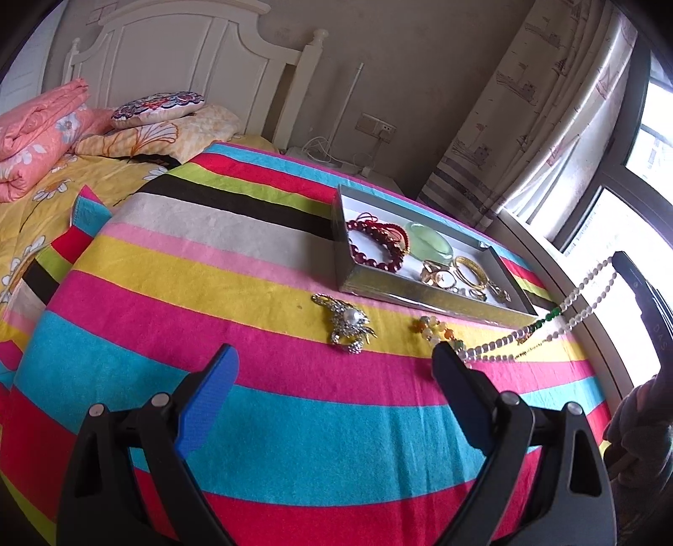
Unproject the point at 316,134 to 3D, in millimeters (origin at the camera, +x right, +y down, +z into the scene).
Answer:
(-85, -628, 1019)

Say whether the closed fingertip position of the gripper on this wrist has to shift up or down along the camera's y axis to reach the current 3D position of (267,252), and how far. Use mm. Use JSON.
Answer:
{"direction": "up", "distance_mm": 56}

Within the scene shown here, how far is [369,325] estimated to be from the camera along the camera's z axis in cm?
20.3

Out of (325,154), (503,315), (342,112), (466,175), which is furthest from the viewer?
(325,154)

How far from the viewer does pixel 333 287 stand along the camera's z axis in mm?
222

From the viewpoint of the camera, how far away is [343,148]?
1069 millimetres

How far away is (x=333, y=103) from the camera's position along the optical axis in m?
0.934

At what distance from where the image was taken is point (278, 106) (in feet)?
2.973

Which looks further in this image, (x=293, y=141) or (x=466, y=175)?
(x=293, y=141)

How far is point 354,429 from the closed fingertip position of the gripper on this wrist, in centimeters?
5.8

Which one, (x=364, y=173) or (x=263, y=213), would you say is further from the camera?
(x=364, y=173)

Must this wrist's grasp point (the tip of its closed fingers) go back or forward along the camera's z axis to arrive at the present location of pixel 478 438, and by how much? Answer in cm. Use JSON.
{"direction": "back", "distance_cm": 6.8}

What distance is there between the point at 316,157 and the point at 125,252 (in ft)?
3.048

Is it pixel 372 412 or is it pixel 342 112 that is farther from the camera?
pixel 342 112

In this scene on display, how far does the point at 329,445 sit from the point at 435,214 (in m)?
0.483

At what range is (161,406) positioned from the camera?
0.206 ft

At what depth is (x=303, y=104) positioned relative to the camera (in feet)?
3.041

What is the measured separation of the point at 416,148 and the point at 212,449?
4.207 feet

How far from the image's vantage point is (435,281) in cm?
26.8

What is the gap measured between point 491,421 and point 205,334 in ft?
0.509

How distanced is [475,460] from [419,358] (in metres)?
0.099

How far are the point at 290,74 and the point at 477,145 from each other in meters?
0.789

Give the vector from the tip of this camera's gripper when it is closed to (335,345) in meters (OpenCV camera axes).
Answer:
(0.000, 0.013, 0.047)

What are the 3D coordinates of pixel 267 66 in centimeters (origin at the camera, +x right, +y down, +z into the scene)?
(-27.7, -85.7, 77.1)

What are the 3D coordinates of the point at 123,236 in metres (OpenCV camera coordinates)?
(-0.185, -0.035, 0.168)

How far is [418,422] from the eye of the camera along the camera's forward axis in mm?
150

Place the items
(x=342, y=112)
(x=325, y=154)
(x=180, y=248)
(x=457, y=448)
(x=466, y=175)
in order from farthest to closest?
(x=325, y=154), (x=342, y=112), (x=466, y=175), (x=180, y=248), (x=457, y=448)
